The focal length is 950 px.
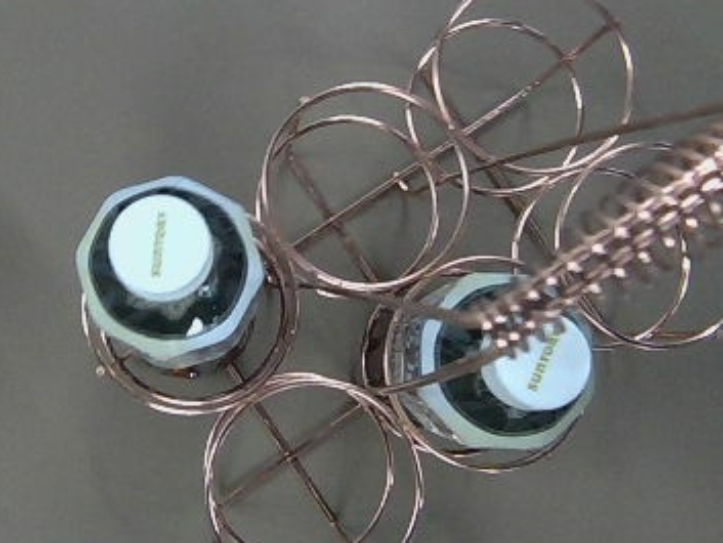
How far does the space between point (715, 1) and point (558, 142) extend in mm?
122

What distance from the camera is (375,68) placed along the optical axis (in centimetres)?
51.6

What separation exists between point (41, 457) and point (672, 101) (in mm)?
383

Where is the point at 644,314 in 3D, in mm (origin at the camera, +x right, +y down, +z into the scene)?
(147, 22, 515)

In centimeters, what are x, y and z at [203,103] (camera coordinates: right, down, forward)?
(-8.5, -9.0, 50.5)

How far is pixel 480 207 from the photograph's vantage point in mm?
513

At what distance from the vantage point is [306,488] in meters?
0.49

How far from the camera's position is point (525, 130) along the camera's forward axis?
520 millimetres

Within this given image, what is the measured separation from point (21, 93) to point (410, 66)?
0.21m

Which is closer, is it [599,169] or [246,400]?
[246,400]

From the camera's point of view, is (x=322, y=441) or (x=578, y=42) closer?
(x=322, y=441)

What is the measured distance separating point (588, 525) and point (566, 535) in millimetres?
13

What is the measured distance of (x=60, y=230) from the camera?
1.609ft

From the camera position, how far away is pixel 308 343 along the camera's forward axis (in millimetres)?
496

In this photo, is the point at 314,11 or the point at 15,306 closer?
the point at 15,306

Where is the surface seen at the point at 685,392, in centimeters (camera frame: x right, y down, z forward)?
(16.6, 6.2, 51.2)

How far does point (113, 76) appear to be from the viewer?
502mm

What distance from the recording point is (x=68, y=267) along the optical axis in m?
0.49

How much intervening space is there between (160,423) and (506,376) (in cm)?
20.7

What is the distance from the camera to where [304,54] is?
20.19 inches

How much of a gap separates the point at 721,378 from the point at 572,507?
0.10 m
